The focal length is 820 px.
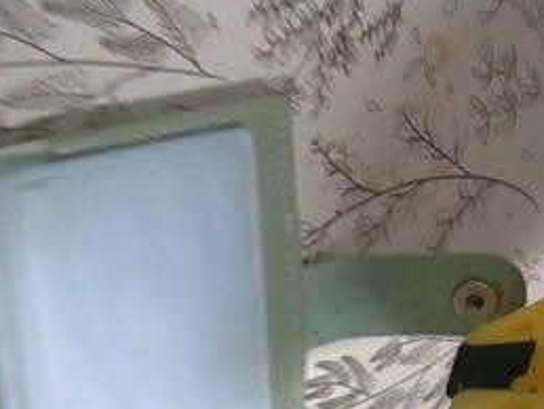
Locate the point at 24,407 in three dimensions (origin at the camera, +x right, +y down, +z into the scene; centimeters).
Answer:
(-4.4, 3.6, 14.2)

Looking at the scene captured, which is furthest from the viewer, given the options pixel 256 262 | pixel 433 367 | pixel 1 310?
pixel 433 367

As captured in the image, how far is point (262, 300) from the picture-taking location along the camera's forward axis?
0.18 m

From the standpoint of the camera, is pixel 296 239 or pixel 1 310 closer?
pixel 1 310

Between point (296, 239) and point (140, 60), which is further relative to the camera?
point (296, 239)

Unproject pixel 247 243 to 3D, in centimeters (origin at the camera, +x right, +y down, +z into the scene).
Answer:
(-0.5, 0.9, 17.9)

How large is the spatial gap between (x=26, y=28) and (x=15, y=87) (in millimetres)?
10

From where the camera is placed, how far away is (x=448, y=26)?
0.22m

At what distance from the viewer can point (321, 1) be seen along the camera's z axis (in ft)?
0.62

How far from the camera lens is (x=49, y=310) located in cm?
14.3

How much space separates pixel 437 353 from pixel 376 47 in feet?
0.30

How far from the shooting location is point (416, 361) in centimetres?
23.5

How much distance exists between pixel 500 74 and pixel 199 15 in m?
0.11

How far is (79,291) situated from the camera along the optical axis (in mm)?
147

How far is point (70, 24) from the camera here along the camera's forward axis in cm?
14.6

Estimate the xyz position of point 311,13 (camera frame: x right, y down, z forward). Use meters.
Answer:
(0.009, -0.043, 0.187)

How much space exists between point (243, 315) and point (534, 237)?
13.1 cm

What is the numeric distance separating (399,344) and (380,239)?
3.3 cm

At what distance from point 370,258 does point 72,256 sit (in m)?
0.09

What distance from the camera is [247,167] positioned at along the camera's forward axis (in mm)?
178

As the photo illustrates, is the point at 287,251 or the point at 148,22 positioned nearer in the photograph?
the point at 148,22

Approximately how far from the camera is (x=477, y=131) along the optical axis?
240 mm

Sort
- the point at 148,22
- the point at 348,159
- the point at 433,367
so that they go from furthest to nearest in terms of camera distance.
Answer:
1. the point at 433,367
2. the point at 348,159
3. the point at 148,22
